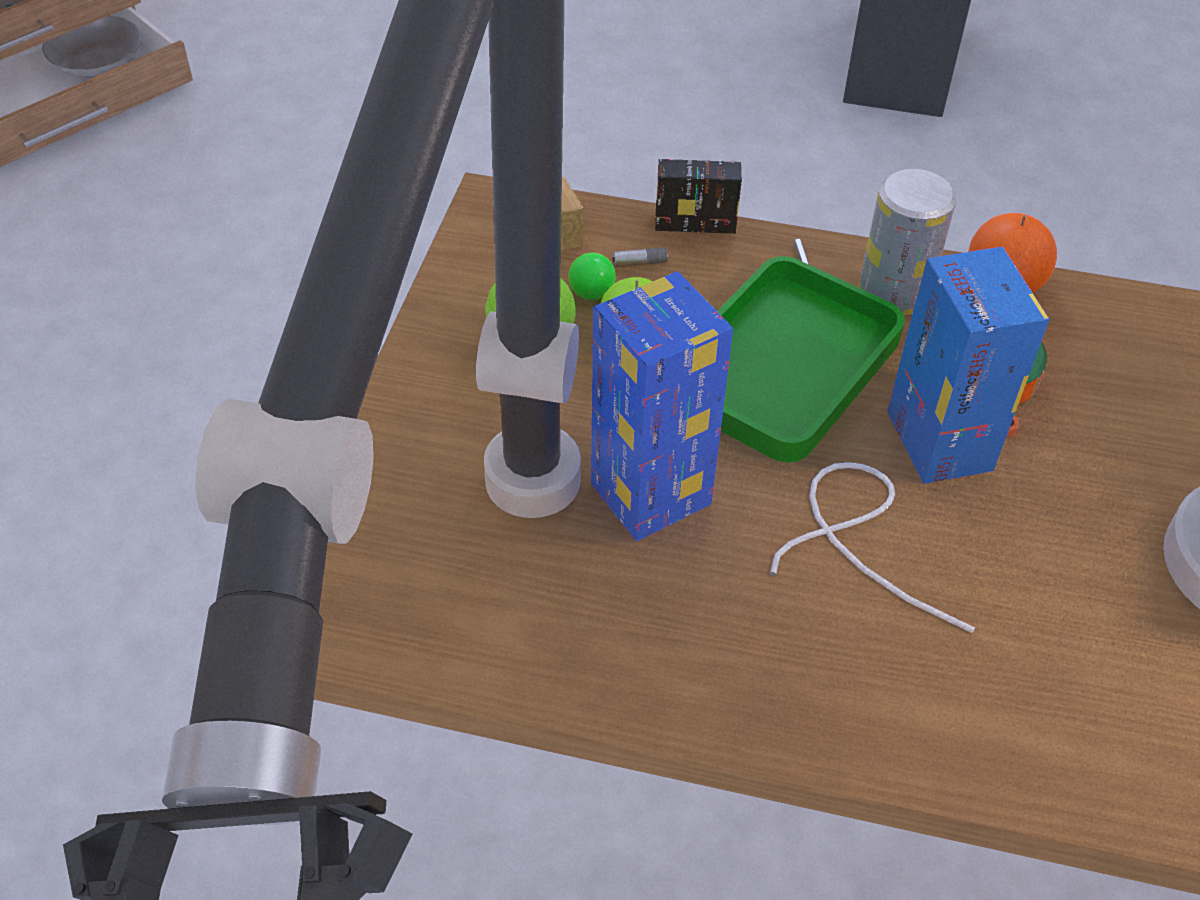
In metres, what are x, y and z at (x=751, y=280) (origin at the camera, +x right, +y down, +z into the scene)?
(0.137, -0.154, 1.237)

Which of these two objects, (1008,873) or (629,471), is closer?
(629,471)

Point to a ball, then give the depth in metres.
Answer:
[591, 276], 1.221 metres

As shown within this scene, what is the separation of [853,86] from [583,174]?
57.1cm

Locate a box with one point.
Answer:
[657, 402]

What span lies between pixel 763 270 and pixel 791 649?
1.276 feet

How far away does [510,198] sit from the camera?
88.1 centimetres

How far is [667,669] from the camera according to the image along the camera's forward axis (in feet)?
3.28

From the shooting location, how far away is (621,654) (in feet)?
3.31

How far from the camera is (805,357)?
1.21 metres

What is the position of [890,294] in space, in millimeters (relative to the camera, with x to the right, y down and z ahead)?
(260, -139, 1222)

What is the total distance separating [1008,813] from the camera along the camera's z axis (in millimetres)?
931

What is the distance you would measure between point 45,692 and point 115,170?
1.11m

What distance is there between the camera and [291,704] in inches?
22.21

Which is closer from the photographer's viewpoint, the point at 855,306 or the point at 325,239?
the point at 325,239

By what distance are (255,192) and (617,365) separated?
1701 millimetres

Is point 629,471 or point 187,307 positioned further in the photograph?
point 187,307

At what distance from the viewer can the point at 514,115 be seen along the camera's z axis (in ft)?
2.75

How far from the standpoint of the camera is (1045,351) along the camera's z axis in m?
1.17
